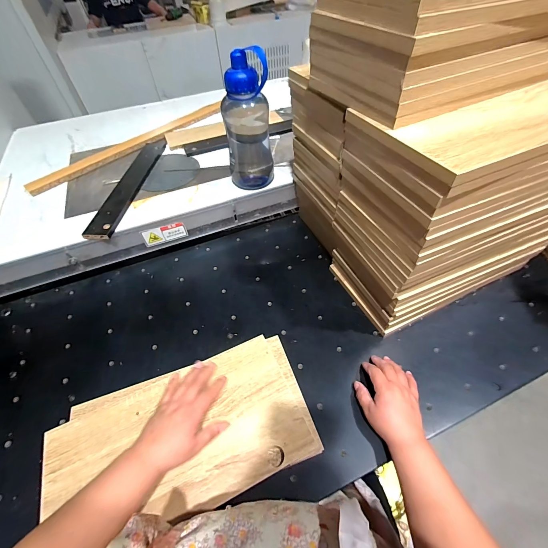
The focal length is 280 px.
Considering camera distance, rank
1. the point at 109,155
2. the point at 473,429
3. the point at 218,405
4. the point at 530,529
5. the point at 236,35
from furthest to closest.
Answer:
the point at 236,35 > the point at 473,429 > the point at 530,529 > the point at 109,155 > the point at 218,405

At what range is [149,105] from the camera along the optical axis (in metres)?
1.082

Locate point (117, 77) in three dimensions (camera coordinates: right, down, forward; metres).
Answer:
(-1.061, -1.332, 1.883)

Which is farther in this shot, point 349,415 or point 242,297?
point 242,297

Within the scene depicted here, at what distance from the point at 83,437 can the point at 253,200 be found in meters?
0.560

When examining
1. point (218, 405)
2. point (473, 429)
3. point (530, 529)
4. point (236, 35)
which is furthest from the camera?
point (236, 35)

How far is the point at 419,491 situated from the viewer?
0.357m

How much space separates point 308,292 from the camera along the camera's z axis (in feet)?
2.040

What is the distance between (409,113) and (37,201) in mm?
852

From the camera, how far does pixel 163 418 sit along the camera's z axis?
0.390m

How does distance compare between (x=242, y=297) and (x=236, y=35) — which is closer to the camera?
(x=242, y=297)

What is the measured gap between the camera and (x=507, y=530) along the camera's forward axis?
1018mm

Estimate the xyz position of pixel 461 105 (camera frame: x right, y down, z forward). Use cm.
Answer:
(25.4, -22.7, 37.5)

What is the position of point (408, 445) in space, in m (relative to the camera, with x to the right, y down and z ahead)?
(0.186, 0.238, 0.385)

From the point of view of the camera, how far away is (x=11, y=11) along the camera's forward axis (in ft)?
4.772

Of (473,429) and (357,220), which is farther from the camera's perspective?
(473,429)

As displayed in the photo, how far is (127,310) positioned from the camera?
24.43 inches

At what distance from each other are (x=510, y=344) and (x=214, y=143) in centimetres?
87.5

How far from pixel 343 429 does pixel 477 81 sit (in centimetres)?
53.2

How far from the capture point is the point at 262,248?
2.347ft

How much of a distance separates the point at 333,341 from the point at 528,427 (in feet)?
4.181

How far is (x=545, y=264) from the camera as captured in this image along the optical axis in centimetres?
64.1

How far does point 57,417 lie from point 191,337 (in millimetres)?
253
